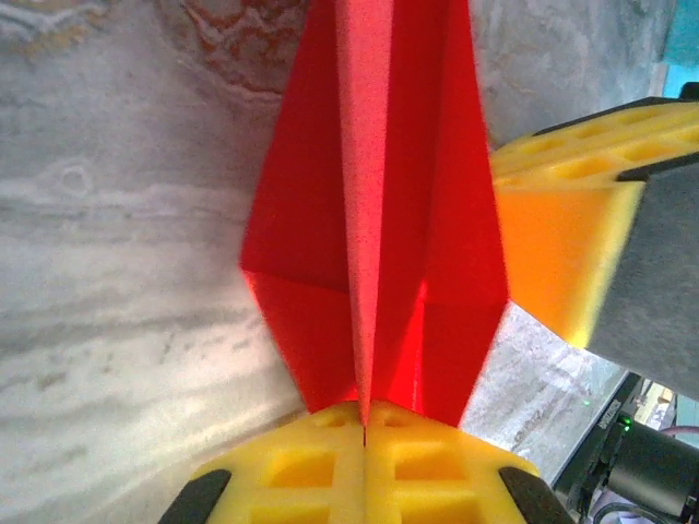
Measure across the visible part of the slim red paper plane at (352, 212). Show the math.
Actual span: about 4.4 cm
Edges: (251, 212), (495, 212)
Span in pixels = 495 - 251 = 244 px
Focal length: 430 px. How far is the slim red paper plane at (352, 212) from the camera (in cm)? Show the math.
Distance from the camera = focal length * actual span / span in pixels = 430 * 4.4 / 244 = 7.8 cm
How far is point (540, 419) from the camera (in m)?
0.223
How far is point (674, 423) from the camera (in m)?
0.487
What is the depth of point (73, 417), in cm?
5.8
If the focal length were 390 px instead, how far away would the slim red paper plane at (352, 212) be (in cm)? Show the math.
Distance from the camera = focal length * actual span / span in pixels = 390 * 4.4 / 244 = 7.0 cm
